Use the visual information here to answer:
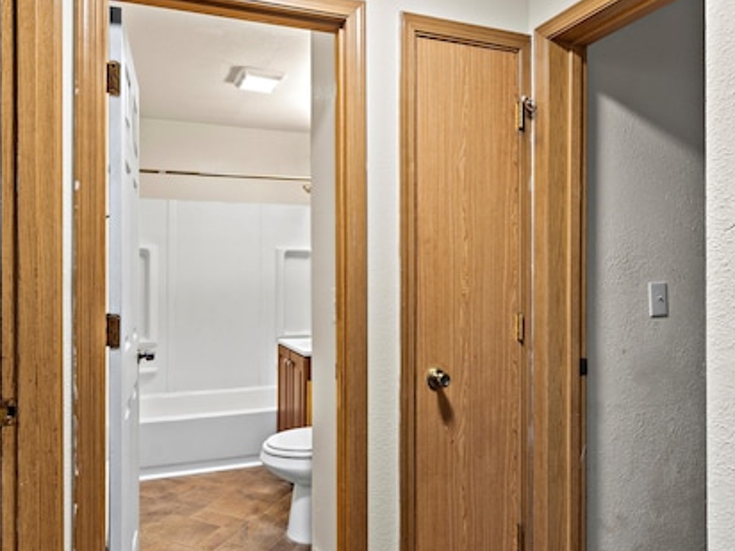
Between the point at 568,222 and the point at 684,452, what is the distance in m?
0.99

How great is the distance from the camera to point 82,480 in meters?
1.41

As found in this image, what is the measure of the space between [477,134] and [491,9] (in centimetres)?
42

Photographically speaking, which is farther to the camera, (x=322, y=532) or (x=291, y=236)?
(x=291, y=236)

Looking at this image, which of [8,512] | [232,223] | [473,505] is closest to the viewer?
[8,512]

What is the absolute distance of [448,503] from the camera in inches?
72.4

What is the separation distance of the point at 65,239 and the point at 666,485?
2151 millimetres

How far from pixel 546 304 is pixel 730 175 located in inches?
40.4

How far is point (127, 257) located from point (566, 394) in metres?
1.46

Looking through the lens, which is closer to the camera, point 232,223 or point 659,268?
point 659,268

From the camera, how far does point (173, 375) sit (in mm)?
3885

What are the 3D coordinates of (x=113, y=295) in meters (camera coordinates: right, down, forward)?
(-0.68, 0.05, 1.51)

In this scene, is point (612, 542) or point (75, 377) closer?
point (75, 377)

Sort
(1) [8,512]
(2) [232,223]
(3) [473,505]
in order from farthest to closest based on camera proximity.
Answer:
(2) [232,223] → (3) [473,505] → (1) [8,512]

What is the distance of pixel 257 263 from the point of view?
164 inches

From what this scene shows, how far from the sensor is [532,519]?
1.95 metres

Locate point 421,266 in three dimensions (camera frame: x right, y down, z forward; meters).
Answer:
(0.17, -0.03, 1.82)

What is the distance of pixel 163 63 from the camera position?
9.83 feet

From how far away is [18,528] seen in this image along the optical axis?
125 cm

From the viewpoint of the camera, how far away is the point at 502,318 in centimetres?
192

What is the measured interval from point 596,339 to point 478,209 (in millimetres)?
607

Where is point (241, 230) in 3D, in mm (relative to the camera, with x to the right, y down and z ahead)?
(-911, -320, 4112)

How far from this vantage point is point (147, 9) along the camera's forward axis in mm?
2394
